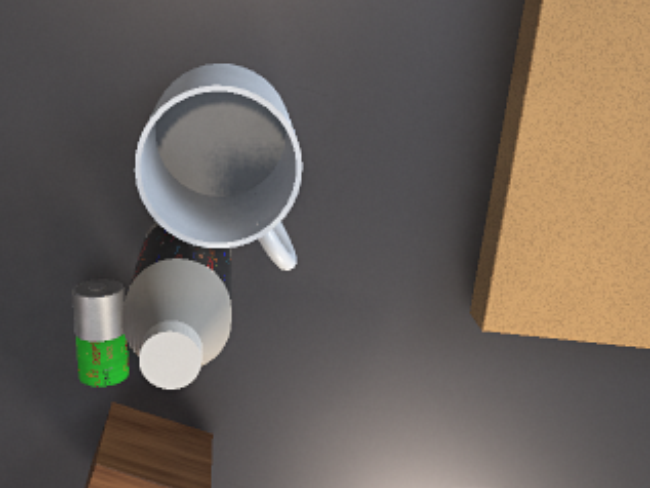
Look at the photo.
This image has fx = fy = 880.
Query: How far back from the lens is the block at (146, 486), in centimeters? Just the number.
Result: 53.8
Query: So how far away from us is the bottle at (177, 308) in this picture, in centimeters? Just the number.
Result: 44.3
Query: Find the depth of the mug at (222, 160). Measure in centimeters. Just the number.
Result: 55.5
